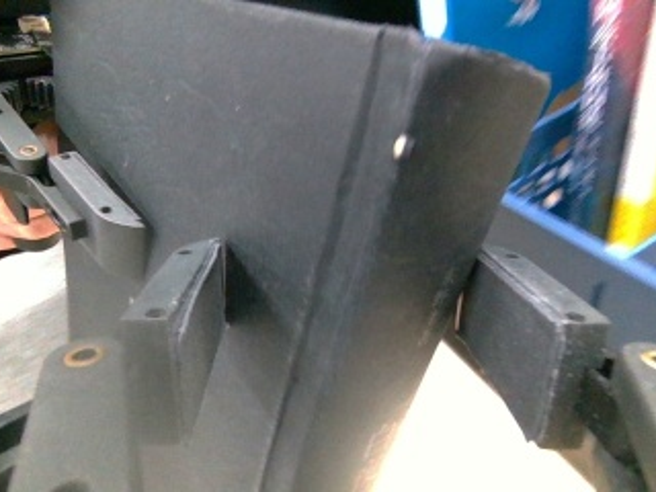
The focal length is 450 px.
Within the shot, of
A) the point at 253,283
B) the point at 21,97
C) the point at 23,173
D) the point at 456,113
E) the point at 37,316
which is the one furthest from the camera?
the point at 37,316

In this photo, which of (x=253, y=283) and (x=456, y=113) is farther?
(x=253, y=283)

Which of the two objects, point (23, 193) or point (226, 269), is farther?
point (23, 193)

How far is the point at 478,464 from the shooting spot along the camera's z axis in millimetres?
203

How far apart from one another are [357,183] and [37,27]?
0.188 meters

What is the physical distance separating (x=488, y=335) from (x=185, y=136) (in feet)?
0.241

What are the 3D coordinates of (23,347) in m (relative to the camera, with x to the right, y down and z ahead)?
(-0.936, 0.312, 1.311)

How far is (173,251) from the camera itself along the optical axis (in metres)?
0.107

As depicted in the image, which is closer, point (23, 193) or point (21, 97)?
point (23, 193)

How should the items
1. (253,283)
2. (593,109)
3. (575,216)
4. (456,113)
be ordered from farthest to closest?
(575,216) > (593,109) > (253,283) > (456,113)

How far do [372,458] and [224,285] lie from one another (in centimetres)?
4.9

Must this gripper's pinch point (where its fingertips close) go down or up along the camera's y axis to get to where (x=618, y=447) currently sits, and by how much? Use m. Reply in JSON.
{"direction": "down", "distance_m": 0.022}

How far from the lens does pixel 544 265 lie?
0.184 meters

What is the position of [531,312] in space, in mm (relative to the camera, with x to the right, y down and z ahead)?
(34, 11, 75)

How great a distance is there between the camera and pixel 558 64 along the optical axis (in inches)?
10.92

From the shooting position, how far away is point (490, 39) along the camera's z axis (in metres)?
0.252

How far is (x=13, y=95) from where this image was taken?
6.37 inches

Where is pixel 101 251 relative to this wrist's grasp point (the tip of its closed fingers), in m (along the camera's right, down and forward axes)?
(-0.071, -0.005, 0.018)

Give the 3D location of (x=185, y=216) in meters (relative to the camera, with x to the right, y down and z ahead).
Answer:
(-0.032, -0.007, 0.098)

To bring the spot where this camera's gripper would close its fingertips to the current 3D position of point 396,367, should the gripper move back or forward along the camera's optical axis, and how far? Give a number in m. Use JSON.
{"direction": "back", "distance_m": 0.028}

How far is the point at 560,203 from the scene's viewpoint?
0.906 ft

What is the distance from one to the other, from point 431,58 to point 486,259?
44mm

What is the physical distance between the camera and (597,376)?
0.228 ft

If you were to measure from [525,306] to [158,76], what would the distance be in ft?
0.291

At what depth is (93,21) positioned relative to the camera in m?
0.136

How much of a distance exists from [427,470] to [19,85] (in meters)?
0.237

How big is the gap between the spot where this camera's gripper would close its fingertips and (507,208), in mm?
104
